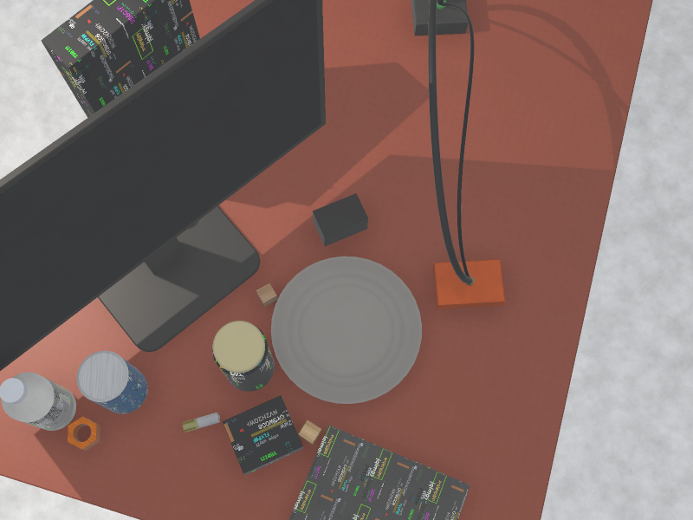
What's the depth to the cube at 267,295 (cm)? Roughly 120.4 cm.
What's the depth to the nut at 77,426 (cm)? Roughly 115.1 cm.
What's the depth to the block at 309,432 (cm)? Roughly 114.4 cm.
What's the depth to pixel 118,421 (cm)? Roughly 116.9 cm.
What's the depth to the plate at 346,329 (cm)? Roughly 120.8 cm.
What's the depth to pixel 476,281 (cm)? Roughly 120.8 cm.
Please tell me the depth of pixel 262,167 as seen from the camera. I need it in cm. Roughly 116.5 cm.
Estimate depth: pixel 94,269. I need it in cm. Roughly 104.6 cm.
